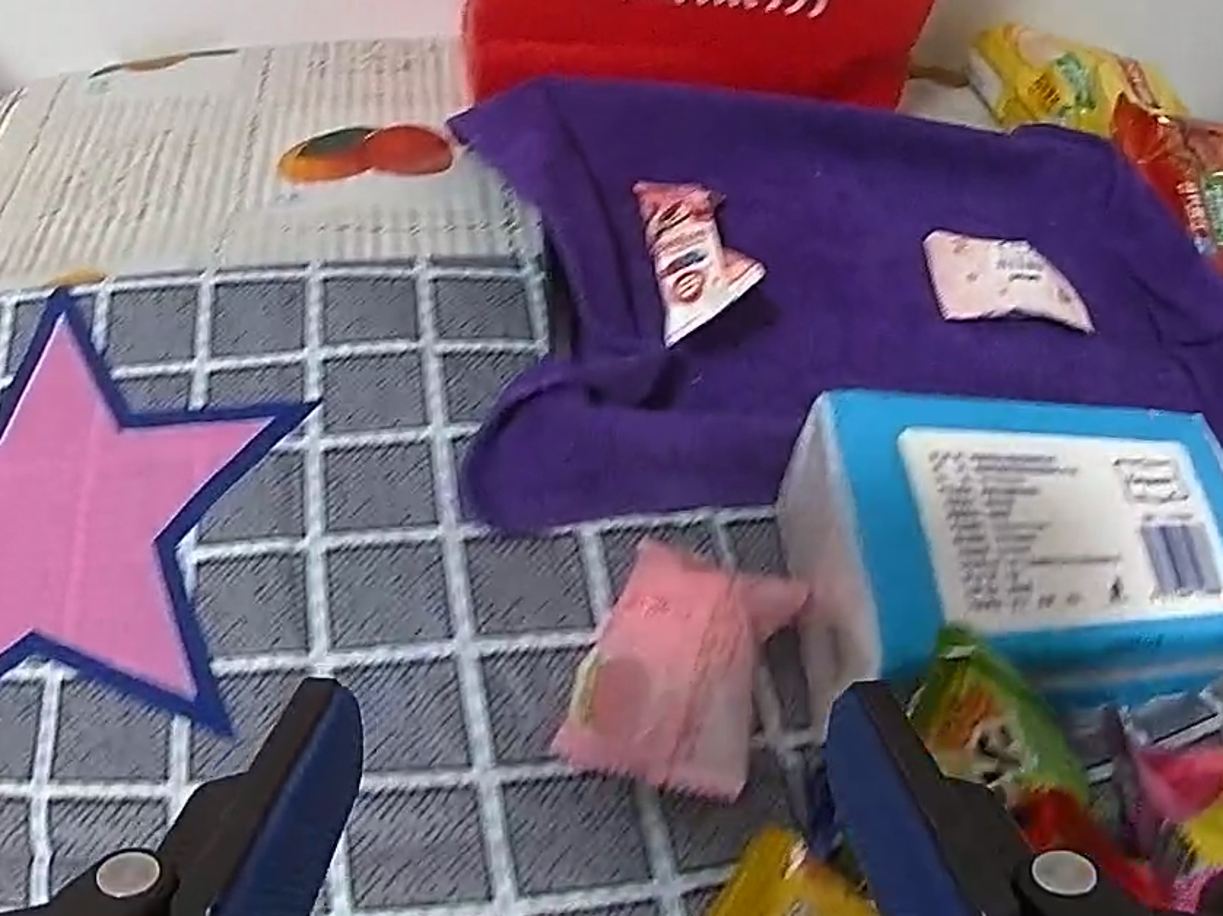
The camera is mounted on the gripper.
Q1. If I drag the small pale pink packet at (x=663, y=700) straight toward the pink star, which way does it move in the image, right or left?
A1. left

Q2. If a robot misplaced the small pale pink packet at (x=663, y=700) onto the pink star's location, which direction in the image fixes it, left or right?
A2. right

Q3. Turn the image upside down: which of the small pale pink packet at (x=663, y=700) or the pink star would now appear lower?
A3. the pink star

Q4. Sliding a ruler held flat across the picture from its bottom edge upward, which of the pink star or the small pale pink packet at (x=663, y=700) does the ruler reach first?
A4. the small pale pink packet

